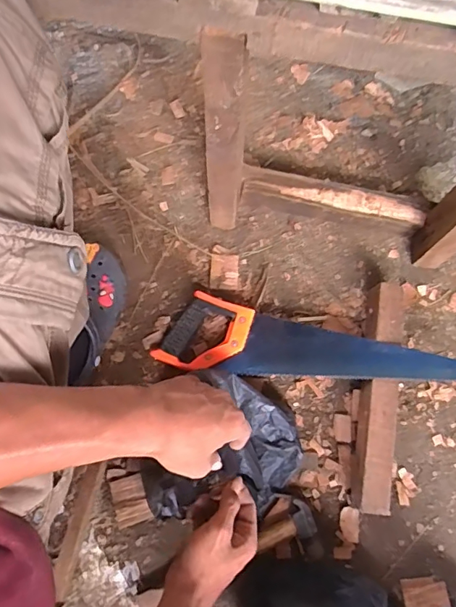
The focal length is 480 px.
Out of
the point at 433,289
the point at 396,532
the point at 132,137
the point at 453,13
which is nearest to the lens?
the point at 453,13

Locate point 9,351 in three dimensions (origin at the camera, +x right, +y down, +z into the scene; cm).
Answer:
(-14.5, 3.2, 31.9)

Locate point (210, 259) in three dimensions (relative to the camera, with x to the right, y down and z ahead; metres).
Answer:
(-0.027, -0.069, 0.757)

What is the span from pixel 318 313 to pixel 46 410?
50.7 cm

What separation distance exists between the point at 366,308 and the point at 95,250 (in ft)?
1.38

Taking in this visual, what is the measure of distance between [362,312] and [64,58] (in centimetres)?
70.0

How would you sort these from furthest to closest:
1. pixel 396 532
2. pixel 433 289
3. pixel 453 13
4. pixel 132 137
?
1. pixel 132 137
2. pixel 433 289
3. pixel 396 532
4. pixel 453 13

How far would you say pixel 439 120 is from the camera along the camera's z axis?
2.837 feet

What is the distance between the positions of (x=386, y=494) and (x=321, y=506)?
94mm

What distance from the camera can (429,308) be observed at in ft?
2.46

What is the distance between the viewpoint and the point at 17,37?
0.32m

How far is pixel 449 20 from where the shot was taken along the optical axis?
355mm

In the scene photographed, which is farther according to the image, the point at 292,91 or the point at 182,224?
the point at 292,91

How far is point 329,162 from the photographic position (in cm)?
83.2

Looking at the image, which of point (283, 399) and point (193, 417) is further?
point (283, 399)

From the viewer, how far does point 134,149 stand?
83.2cm

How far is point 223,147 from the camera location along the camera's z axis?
0.56m

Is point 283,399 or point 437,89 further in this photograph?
point 437,89

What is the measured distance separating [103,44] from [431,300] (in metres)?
0.73

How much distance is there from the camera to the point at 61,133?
35.1 cm

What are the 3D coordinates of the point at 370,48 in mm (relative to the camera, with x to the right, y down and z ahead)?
(116, -207, 390)

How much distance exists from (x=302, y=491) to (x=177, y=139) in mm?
598

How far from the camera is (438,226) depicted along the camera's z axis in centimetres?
68.7
